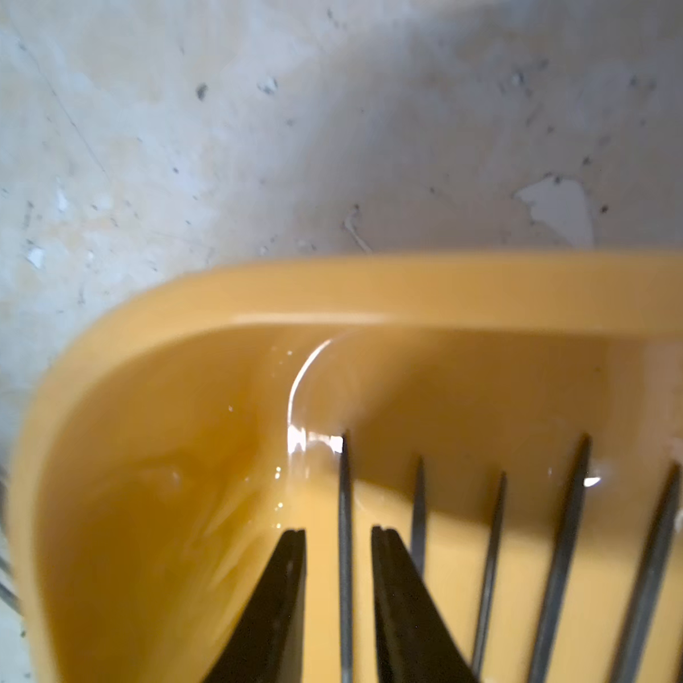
Q: What about the file at column 345, row 485, within 1 centimeter of the jaw tips? True or false?
A: False.
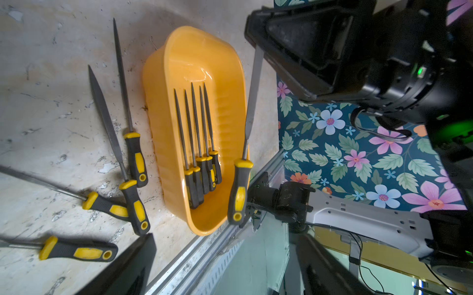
Q: What about the yellow storage box at column 194, row 59, within 40 centimeters of the jaw tips? True or false?
A: True.
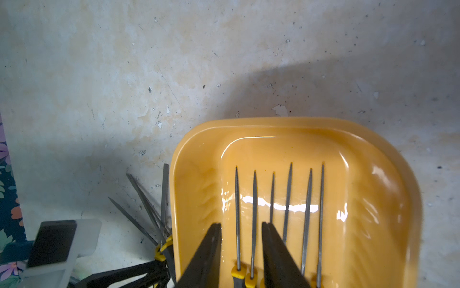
Q: What about the tray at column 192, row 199, within 20 centimeters of the jaw tips? True or false?
A: True.
